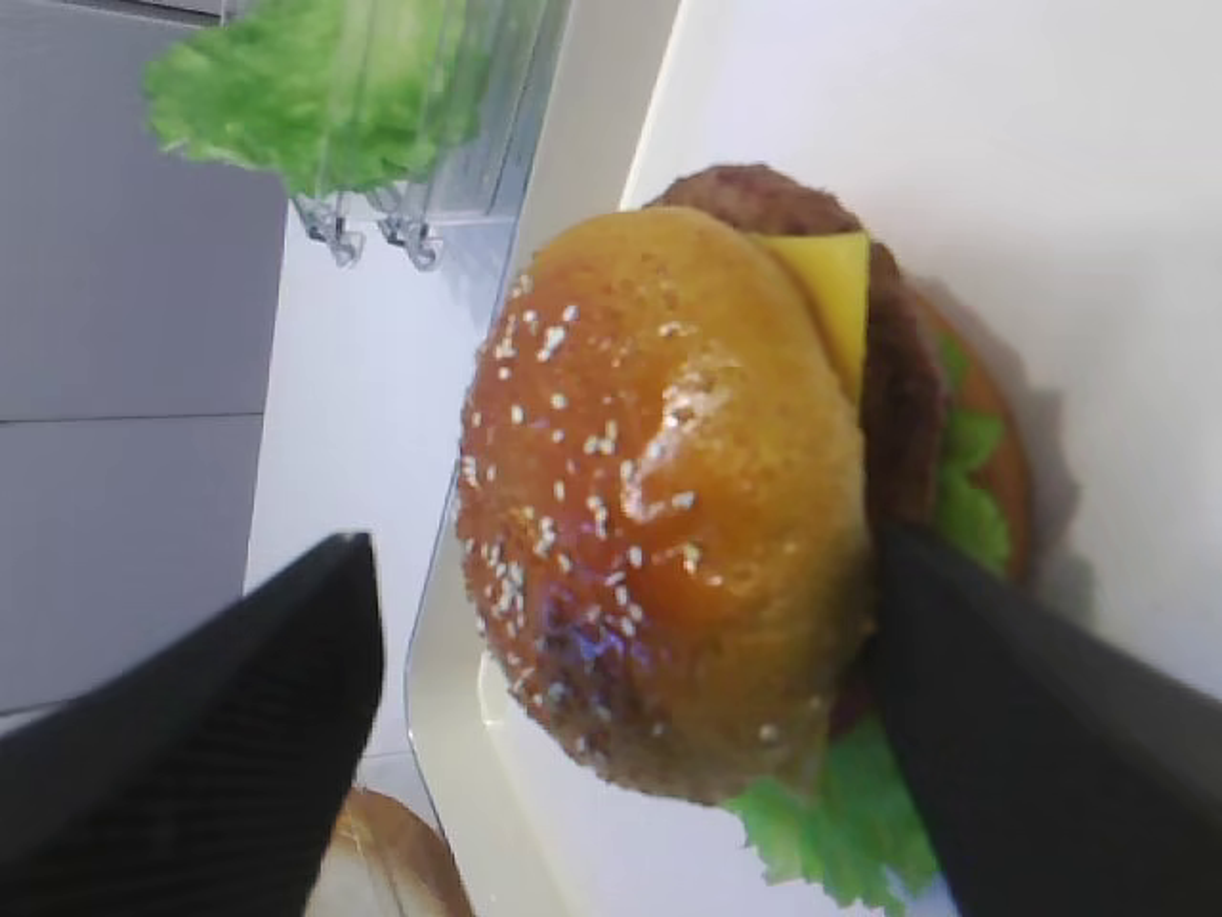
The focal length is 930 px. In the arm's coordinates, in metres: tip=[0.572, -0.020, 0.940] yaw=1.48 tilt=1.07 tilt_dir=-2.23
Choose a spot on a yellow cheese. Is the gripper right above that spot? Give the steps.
Yellow cheese: at (835, 295)
Going straight down, the gripper lands at: (620, 631)
Offset right in the image ~ 0.017 m
Offset up in the image ~ 0.045 m
Image right, in the arm's axes = (cos(yaw), sin(yaw)) = (cos(1.48), sin(1.48)) = (0.091, 0.996)
Image up, in the arm's axes = (-sin(yaw), cos(yaw)) = (-0.996, 0.091)
Move = offset right * image right + offset up * image up = 0.017 * (0.091, 0.996) + 0.045 * (-0.996, 0.091) = (-0.043, 0.021) m
Goal = tip + move = (0.572, -0.020) + (-0.043, 0.021) = (0.529, 0.001) m
Distance to move = sqrt((-0.043)**2 + 0.021**2) = 0.048 m
Lined up (within 0.02 m)? 0.048 >= 0.02, so no
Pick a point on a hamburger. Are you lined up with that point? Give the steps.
Hamburger: at (669, 497)
Going straight down, the gripper lands at: (620, 631)
Offset right in the image ~ 0.012 m
Offset up in the image ~ 0.017 m
Image right, in the arm's axes = (cos(yaw), sin(yaw)) = (cos(1.48), sin(1.48)) = (0.091, 0.996)
Image up, in the arm's axes = (-sin(yaw), cos(yaw)) = (-0.996, 0.091)
Move = offset right * image right + offset up * image up = 0.012 * (0.091, 0.996) + 0.017 * (-0.996, 0.091) = (-0.016, 0.013) m
Goal = tip + move = (0.572, -0.020) + (-0.016, 0.013) = (0.556, -0.007) m
Distance to move = sqrt((-0.016)**2 + 0.013**2) = 0.021 m
Lined up (within 0.02 m)? 0.021 >= 0.02, so no
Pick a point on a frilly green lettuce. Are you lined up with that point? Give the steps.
Frilly green lettuce: at (850, 824)
Going straight down, the gripper lands at: (620, 631)
Offset right in the image ~ -0.019 m (measured parallel to the ground, though from here the point appears right of the landing spot)
Offset up in the image ~ -0.038 m
Image right, in the arm's axes = (cos(yaw), sin(yaw)) = (cos(1.48), sin(1.48)) = (0.091, 0.996)
Image up, in the arm's axes = (-sin(yaw), cos(yaw)) = (-0.996, 0.091)
Move = offset right * image right + offset up * image up = -0.019 * (0.091, 0.996) + (-0.038) * (-0.996, 0.091) = (0.036, -0.022) m
Goal = tip + move = (0.572, -0.020) + (0.036, -0.022) = (0.608, -0.042) m
Distance to move = sqrt(0.036**2 + (-0.022)**2) = 0.042 m
Lined up (within 0.02 m)? 0.042 >= 0.02, so no
